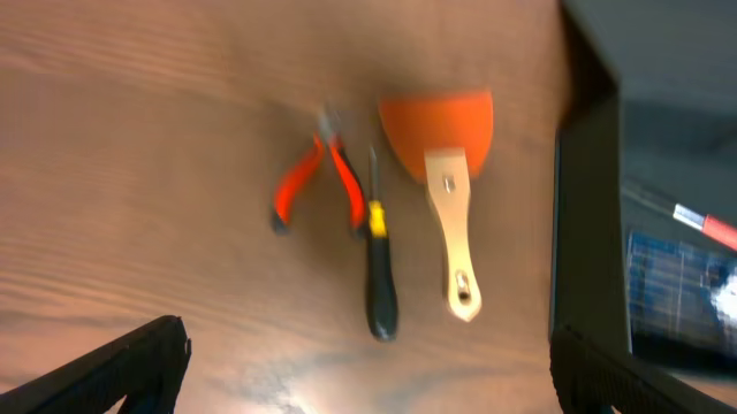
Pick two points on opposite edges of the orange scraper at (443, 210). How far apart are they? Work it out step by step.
Physical size ≈ 17.5 cm
Edges: (435, 97), (451, 311)
Size in the image = √((451 - 435)² + (311 - 97)²) = 215 px
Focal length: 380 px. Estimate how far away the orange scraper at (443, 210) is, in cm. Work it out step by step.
Depth = focal length · physical size / size in the image = 380 · 17.5 / 215 = 30.9 cm
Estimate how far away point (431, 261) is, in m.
0.30
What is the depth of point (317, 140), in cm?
31.1
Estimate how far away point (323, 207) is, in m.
0.30
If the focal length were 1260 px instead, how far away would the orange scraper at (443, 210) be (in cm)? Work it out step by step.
Depth = focal length · physical size / size in the image = 1260 · 17.5 / 215 = 102.6 cm
